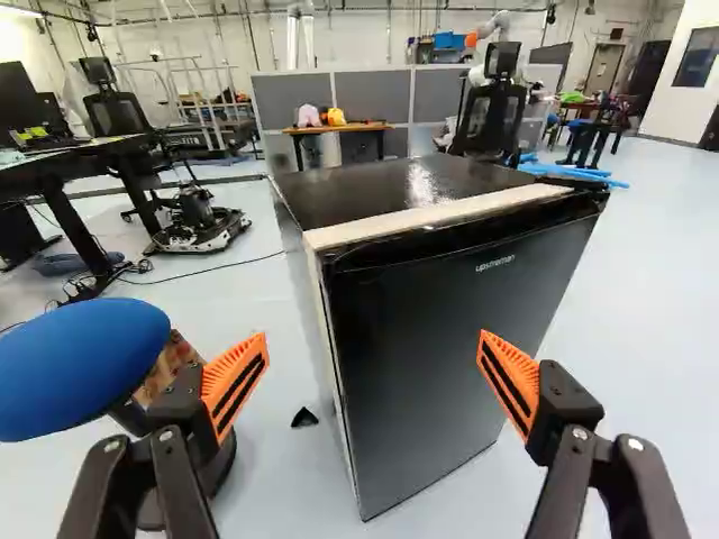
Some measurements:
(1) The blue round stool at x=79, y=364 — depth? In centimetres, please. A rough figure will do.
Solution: That's 42 centimetres.
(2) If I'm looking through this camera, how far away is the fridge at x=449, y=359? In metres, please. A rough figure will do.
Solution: I'd estimate 0.45 metres.
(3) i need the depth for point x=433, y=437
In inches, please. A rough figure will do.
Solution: 23 inches, roughly.
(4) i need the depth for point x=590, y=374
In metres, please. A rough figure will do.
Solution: Its depth is about 1.05 metres.
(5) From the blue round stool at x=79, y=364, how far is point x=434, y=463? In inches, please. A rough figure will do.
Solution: Best guess: 30 inches.
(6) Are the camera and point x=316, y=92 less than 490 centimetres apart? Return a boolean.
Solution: True
